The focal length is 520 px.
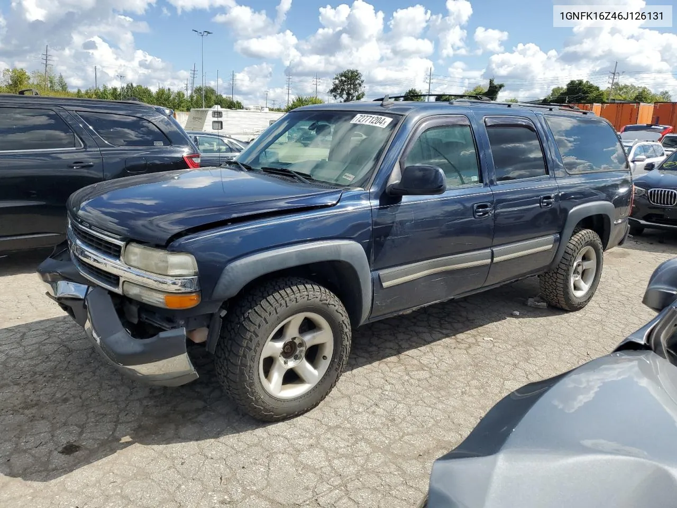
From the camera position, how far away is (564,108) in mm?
5297

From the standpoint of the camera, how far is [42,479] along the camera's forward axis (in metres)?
2.52

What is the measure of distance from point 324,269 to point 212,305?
795 millimetres

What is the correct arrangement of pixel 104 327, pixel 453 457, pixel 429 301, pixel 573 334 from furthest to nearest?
pixel 573 334 → pixel 429 301 → pixel 104 327 → pixel 453 457

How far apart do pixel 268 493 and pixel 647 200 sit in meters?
8.66

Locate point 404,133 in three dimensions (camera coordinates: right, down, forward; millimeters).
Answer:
(439, -802, 3496)

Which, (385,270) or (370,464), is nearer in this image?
(370,464)

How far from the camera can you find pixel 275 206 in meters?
2.87

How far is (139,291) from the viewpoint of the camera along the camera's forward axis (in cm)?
267

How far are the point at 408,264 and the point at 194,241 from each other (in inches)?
58.4

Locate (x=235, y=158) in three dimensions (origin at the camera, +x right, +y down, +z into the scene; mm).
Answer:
(-839, -774, 4254)

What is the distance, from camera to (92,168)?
230 inches

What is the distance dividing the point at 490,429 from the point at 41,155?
5660 millimetres

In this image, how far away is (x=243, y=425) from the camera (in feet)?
9.95

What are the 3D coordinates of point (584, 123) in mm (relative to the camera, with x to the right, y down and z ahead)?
(2405, -1281, 5133)

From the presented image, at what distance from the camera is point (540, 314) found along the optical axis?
5117 millimetres

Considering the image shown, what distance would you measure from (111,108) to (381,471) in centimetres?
537

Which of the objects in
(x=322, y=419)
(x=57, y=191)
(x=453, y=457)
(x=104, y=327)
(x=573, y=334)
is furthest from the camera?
(x=57, y=191)

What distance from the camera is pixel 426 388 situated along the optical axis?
3.55 meters

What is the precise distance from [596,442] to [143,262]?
6.96 ft

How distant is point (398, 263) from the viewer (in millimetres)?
3398

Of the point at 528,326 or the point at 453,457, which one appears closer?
the point at 453,457

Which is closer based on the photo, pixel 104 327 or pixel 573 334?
pixel 104 327
